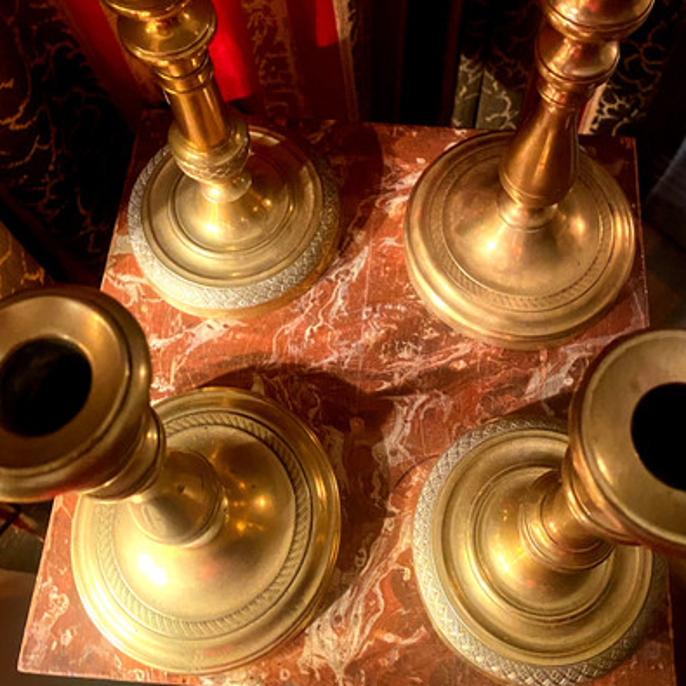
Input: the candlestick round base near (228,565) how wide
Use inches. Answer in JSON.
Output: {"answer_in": 5}
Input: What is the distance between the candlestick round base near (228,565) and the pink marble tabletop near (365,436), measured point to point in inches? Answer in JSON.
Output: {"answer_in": 3}
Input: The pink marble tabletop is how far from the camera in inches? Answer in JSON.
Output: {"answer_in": 23}
